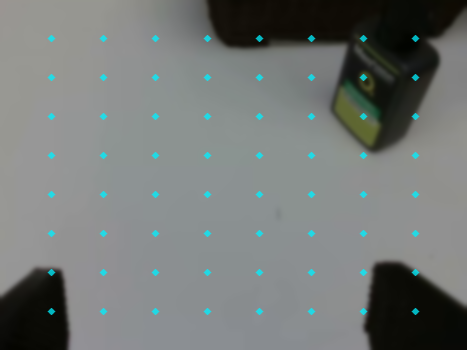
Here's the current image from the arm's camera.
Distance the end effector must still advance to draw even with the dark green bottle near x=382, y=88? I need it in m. 0.269
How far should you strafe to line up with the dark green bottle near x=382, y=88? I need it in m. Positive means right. 0.130
